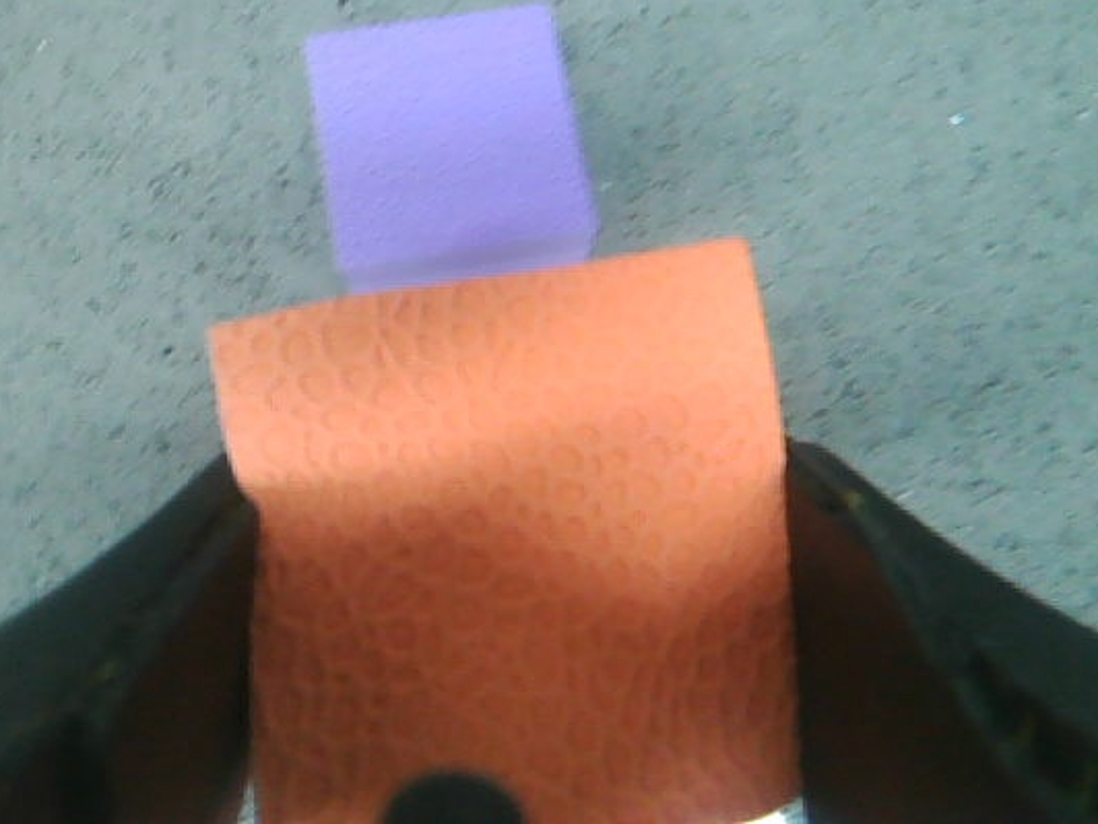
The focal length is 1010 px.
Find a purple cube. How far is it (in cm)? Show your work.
Position in the image: (446, 127)
Edges: (324, 166), (577, 129)
Apparent size = √((577 − 324)² + (166 − 129)²) = 256 px
Physical size ≈ 5.9 cm
Distance from the camera = focal length × physical size ÷ apparent size = 1010 × 5.9 ÷ 256 = 23.3 cm
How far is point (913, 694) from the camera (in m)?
0.08
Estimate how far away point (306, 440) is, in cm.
10.1
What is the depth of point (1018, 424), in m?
0.28
